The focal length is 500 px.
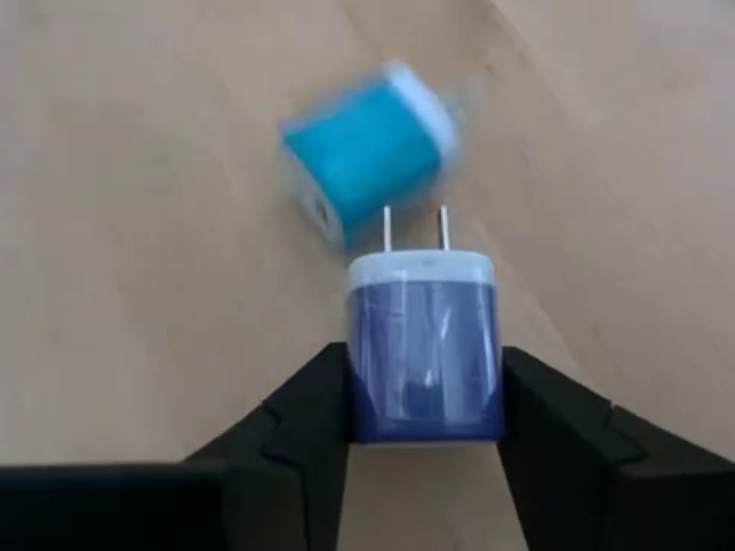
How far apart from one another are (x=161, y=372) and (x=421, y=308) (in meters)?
0.06

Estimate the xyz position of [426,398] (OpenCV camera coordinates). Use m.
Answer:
(0.009, 0.020, 0.079)

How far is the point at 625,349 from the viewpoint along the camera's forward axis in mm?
120

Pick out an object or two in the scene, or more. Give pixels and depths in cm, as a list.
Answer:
- blurred light-blue adapter [368, 150]: 10.2 cm
- dark-blue plug adapter [424, 360]: 8.1 cm

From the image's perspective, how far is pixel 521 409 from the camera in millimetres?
85

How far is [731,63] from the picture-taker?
6.16 inches

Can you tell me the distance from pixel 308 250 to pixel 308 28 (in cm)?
7.4

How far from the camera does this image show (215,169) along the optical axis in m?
0.13

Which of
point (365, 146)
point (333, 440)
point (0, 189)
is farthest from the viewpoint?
point (0, 189)

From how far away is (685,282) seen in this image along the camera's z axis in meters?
0.13

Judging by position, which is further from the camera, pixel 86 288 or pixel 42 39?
pixel 42 39

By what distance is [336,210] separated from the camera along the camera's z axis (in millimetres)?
102

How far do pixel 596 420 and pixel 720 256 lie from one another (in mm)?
90

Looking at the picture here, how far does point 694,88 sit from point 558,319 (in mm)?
92

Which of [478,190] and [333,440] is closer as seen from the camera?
[333,440]

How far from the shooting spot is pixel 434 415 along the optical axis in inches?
3.09

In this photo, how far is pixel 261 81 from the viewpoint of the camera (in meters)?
0.14

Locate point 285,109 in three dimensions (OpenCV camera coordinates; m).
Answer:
(-0.023, -0.047, 0.141)
